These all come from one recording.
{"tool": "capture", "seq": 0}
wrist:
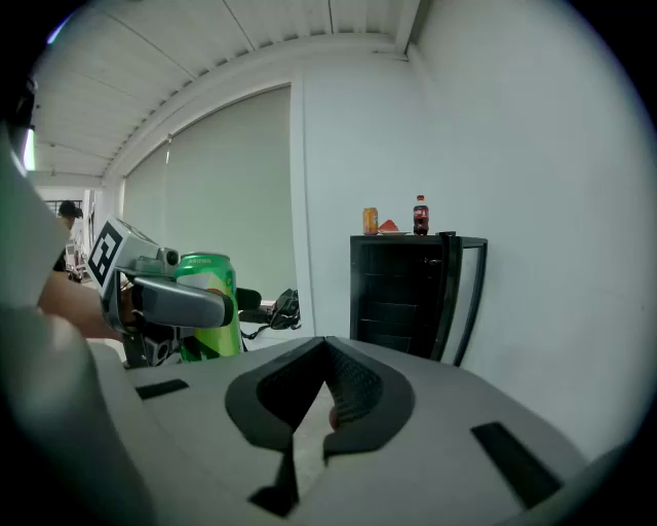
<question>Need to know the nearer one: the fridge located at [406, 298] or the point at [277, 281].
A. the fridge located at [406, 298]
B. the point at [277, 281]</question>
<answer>A</answer>
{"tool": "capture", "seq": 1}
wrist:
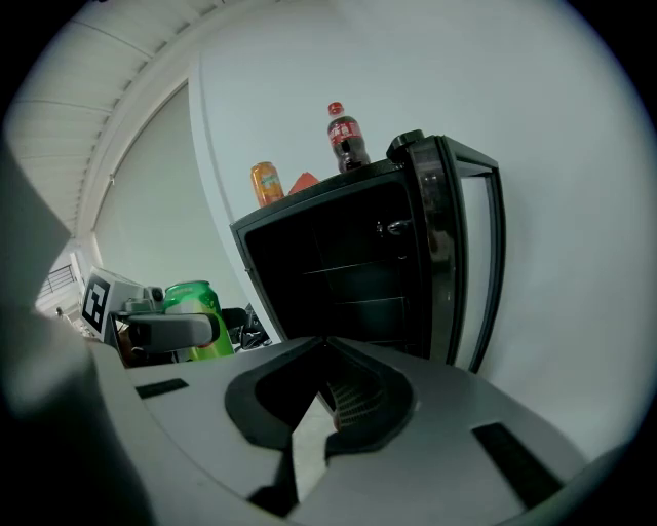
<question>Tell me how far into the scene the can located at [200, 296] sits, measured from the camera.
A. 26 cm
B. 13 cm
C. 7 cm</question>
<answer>B</answer>
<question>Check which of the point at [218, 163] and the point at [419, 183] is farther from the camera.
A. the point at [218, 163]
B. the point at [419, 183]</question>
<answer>A</answer>
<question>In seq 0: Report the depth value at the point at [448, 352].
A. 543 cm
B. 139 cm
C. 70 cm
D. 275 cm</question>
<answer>C</answer>
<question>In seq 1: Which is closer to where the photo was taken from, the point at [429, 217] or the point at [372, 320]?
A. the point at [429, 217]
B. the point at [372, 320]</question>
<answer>A</answer>
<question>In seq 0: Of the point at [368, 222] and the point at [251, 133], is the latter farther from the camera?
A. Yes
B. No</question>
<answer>A</answer>
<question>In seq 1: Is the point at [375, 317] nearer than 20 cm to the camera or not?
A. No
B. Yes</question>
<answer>A</answer>
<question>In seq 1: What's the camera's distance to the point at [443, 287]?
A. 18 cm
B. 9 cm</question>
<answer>A</answer>
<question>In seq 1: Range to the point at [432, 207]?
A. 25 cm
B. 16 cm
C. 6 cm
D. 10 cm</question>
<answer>B</answer>
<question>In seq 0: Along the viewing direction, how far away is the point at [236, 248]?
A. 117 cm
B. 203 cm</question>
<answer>A</answer>
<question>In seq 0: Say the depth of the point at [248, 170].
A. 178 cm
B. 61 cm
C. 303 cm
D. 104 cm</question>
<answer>D</answer>
